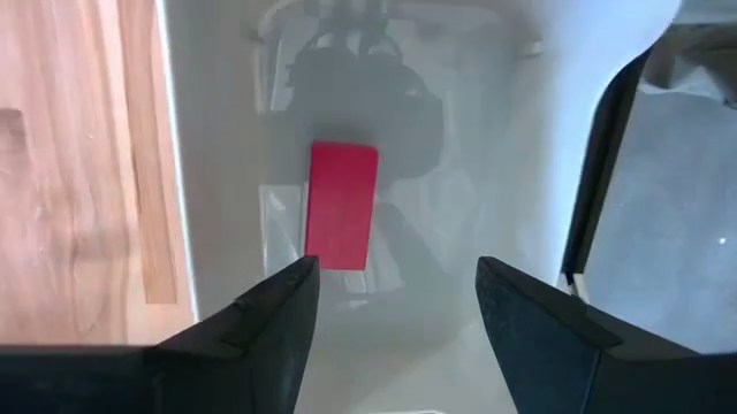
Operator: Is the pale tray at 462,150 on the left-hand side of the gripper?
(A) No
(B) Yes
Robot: A
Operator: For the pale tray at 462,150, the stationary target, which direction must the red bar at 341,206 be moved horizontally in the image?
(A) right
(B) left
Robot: A
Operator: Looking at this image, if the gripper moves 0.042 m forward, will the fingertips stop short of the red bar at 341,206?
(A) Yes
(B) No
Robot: A
